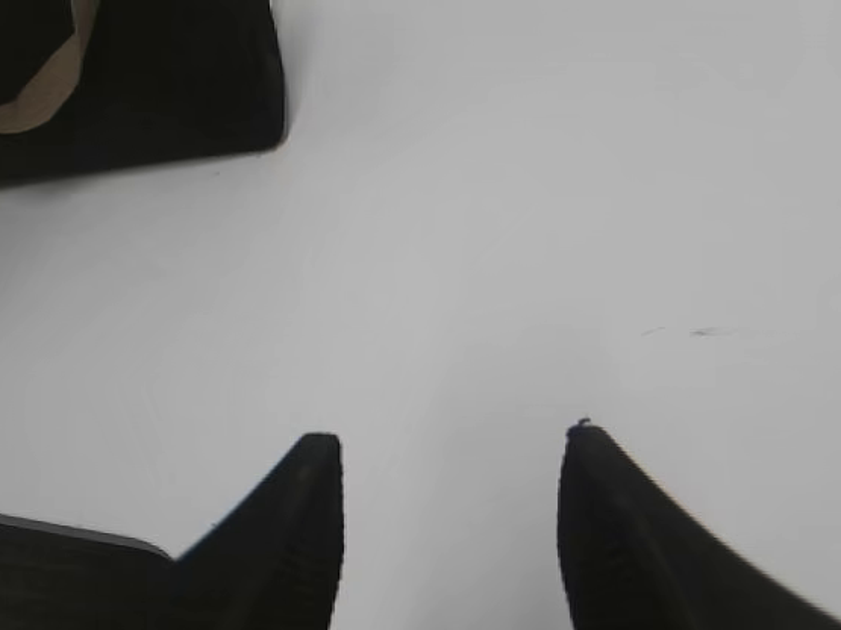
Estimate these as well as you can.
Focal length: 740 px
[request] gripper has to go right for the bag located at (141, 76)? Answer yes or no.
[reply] No.
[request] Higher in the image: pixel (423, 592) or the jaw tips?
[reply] The jaw tips.
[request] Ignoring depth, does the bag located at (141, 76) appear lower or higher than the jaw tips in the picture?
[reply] Higher.
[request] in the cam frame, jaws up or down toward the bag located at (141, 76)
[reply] up
